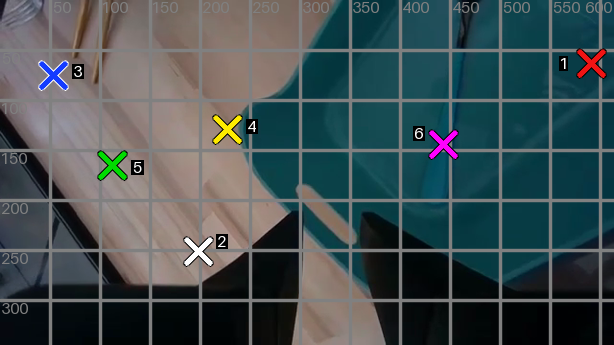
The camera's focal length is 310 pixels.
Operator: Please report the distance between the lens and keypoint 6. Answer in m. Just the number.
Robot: 0.198
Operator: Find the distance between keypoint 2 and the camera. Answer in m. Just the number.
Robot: 0.374
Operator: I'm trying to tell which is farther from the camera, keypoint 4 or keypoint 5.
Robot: keypoint 5
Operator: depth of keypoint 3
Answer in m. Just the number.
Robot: 0.417
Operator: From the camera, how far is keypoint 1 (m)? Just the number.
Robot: 0.153
